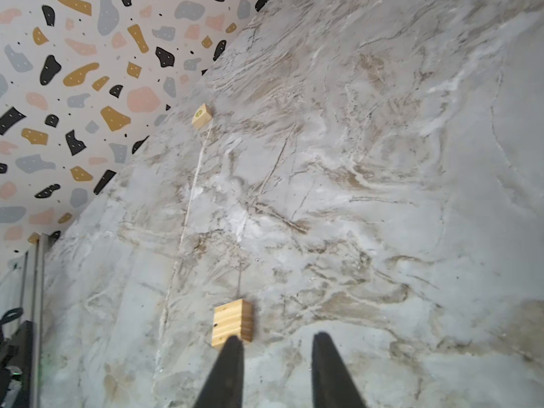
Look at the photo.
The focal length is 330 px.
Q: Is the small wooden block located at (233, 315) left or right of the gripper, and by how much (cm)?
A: 3.3 cm left
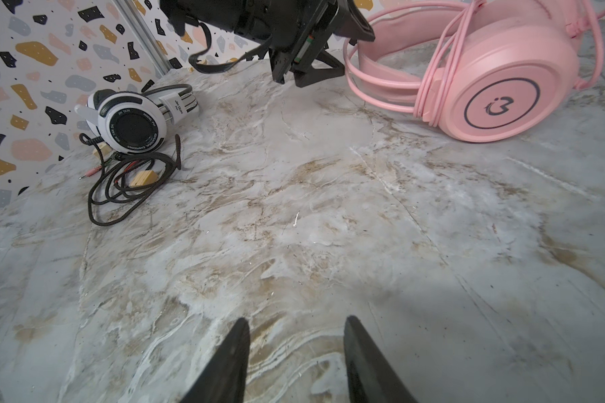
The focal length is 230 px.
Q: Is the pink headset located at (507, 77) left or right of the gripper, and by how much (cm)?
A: 18.3 cm right
